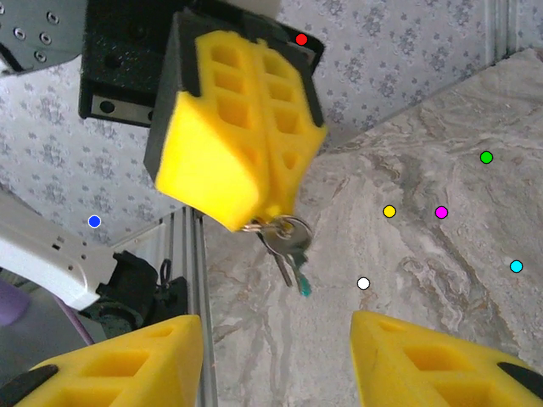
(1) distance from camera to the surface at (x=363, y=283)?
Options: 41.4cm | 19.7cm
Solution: 41.4cm
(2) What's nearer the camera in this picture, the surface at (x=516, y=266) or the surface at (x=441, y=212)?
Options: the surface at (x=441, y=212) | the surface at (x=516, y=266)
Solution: the surface at (x=516, y=266)
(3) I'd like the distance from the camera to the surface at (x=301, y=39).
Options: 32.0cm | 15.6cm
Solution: 15.6cm
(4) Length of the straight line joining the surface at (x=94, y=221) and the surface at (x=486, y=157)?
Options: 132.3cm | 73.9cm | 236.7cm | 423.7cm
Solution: 73.9cm
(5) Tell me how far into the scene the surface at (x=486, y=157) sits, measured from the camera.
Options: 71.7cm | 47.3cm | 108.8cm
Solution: 47.3cm
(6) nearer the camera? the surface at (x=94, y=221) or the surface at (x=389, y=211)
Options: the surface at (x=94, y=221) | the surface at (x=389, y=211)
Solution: the surface at (x=389, y=211)
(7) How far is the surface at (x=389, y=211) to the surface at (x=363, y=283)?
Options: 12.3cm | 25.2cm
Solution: 12.3cm
